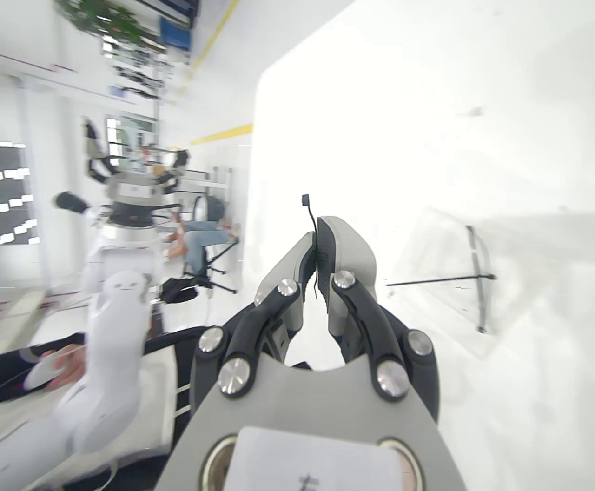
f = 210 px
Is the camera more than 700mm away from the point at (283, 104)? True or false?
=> False.
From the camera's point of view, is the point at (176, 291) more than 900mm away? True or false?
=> True.
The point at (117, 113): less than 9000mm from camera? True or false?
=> True.
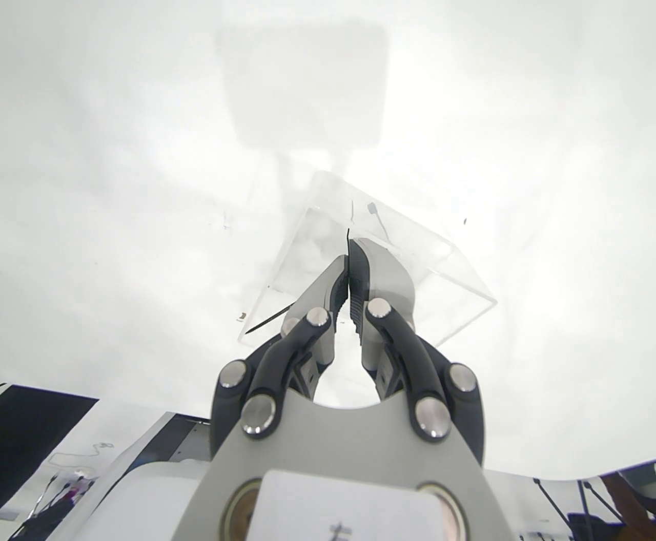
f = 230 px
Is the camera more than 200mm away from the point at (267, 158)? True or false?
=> False.
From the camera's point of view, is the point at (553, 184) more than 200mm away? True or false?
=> False.
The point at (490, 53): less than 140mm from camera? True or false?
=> True.
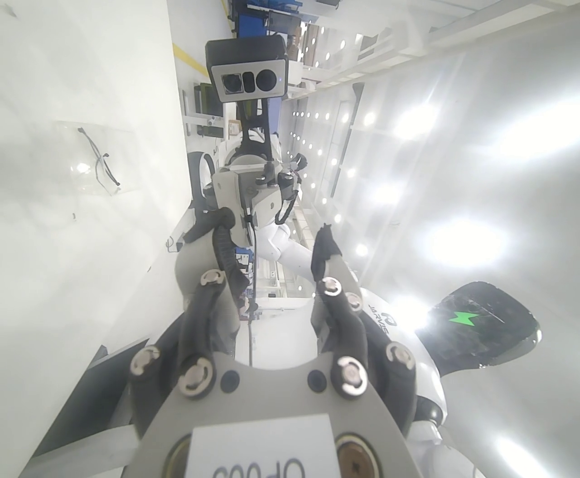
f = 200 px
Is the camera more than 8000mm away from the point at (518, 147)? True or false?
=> False.
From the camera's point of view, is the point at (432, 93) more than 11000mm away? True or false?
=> False.
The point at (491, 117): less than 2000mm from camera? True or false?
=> False.
